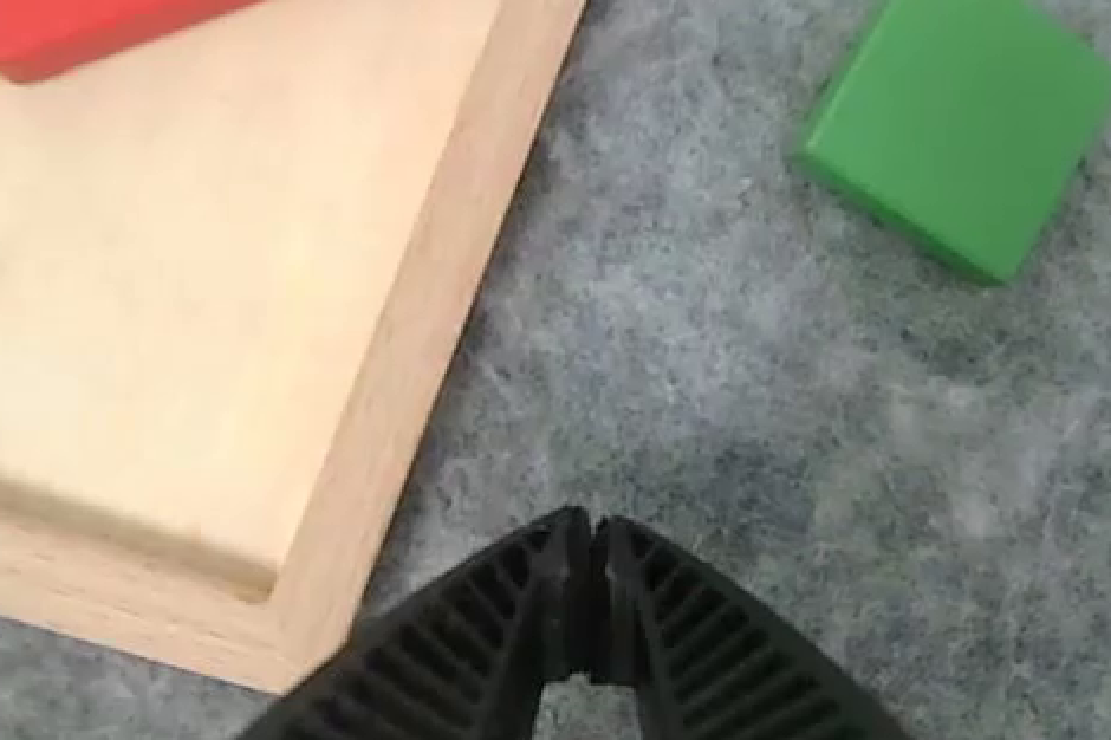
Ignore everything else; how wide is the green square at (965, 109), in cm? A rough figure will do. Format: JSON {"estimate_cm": 4}
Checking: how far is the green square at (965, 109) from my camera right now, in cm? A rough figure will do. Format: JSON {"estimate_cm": 15}
